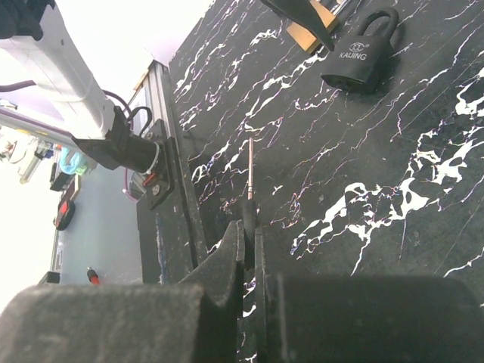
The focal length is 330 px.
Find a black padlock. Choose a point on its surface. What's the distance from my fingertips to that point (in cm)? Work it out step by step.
Where the fingertips would meet: pixel (252, 226), depth ≈ 14.9 cm
Black padlock: pixel (359, 58), depth ≈ 31.0 cm
Forward = object depth - fingertip depth = 31.0 - 14.9 = 16.1 cm
Right of the fingertips ≈ 9.9 cm
Down from the fingertips ≈ -13.9 cm
Total distance = sqrt(forward^2 + right^2 + down^2) = sqrt(16.1^2 + 9.9^2 + (-13.9)^2) = 23.5 cm
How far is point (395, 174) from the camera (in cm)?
27.7
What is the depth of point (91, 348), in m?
0.030
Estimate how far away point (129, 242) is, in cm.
59.5
